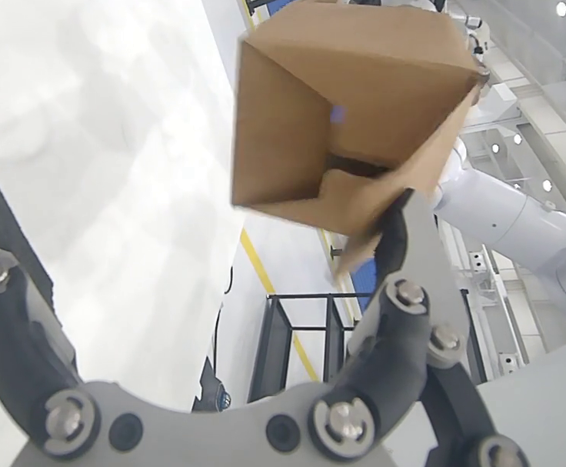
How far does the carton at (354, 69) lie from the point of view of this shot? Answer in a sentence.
That's 0.12 meters.

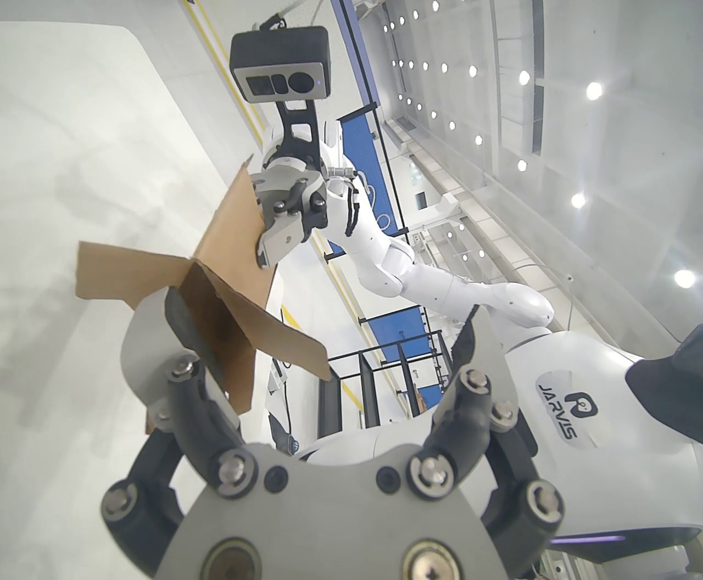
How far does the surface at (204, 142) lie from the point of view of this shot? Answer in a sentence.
That's 1.74 meters.

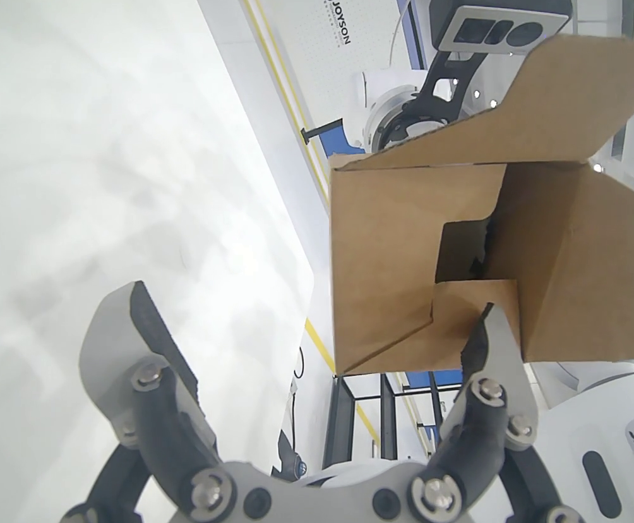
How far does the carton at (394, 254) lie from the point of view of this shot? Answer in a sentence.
That's 0.11 meters.

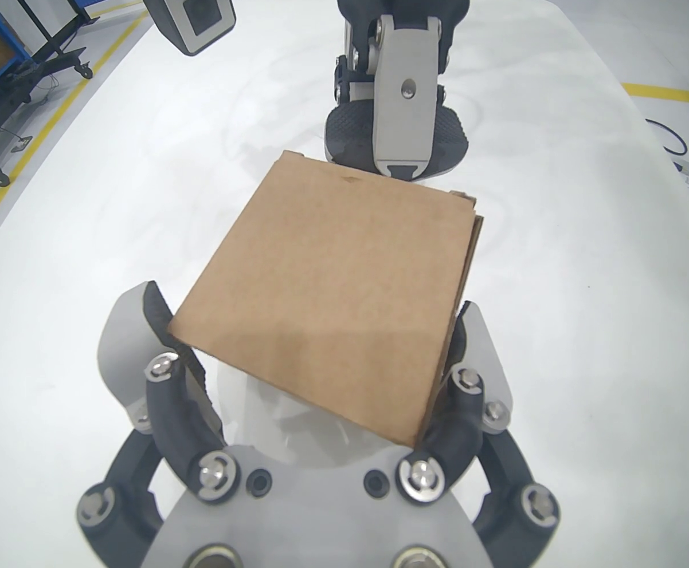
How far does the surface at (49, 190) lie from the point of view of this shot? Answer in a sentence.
That's 0.22 meters.

